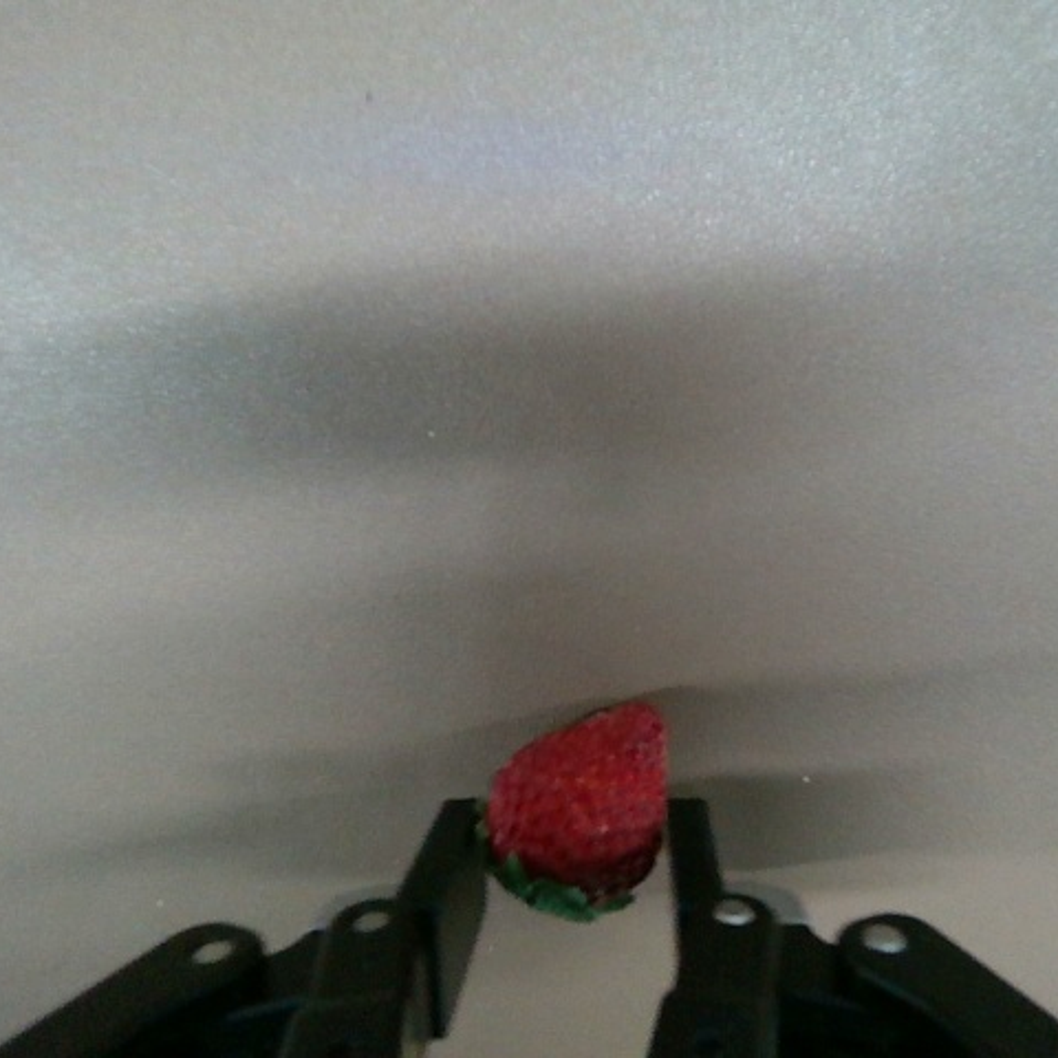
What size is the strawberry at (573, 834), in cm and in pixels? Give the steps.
True size ~ 3.1 cm
Endpoints: (573, 724), (573, 920)
Size in the image = 920 - 724 = 196 px
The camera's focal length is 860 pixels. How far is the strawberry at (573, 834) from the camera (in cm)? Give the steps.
Depth = focal length * true size / size in the image = 860 * 3.1 / 196 = 13.6 cm
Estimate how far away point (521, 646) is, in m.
0.15
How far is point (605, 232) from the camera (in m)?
0.13
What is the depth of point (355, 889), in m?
0.17
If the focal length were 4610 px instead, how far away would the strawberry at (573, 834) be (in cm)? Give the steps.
Depth = focal length * true size / size in the image = 4610 * 3.1 / 196 = 72.9 cm
